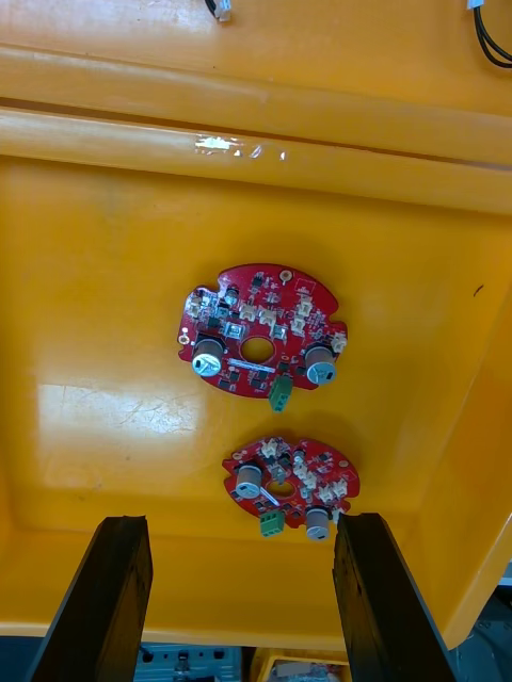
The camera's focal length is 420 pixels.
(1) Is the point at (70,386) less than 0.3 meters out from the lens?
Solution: Yes.
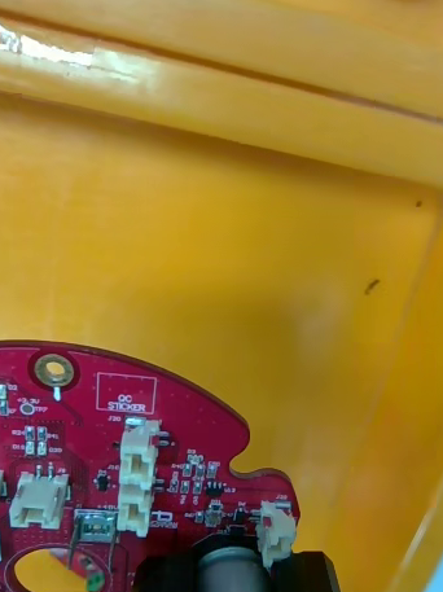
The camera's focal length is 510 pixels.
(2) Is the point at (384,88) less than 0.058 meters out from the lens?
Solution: No.
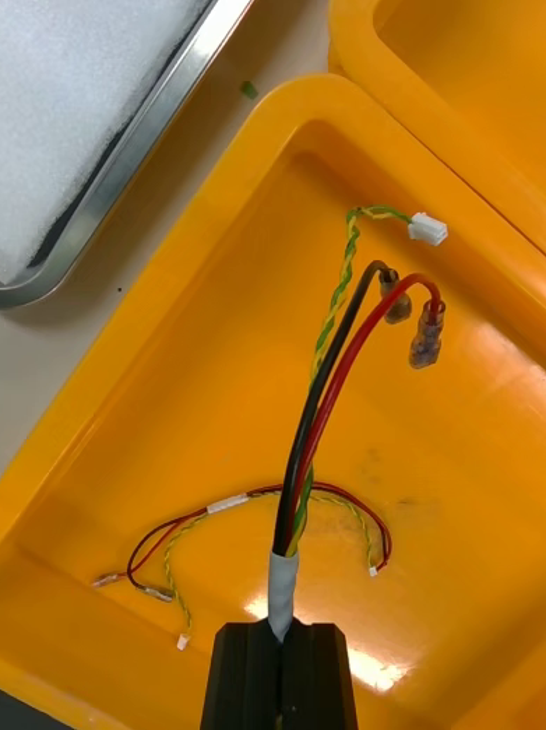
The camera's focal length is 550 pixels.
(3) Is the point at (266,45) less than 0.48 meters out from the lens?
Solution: Yes.
